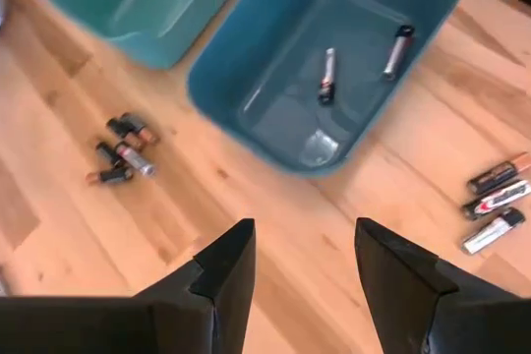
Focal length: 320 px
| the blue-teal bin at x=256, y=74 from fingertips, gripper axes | left: 1 in, up: 2 in and forward: 10 in |
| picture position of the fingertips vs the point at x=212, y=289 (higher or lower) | higher |
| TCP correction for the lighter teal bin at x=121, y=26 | left: 8 in and up: 4 in |
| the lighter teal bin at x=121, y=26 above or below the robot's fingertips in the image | above |
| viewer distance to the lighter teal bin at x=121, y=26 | 15 in |
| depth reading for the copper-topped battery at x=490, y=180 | 10 in |
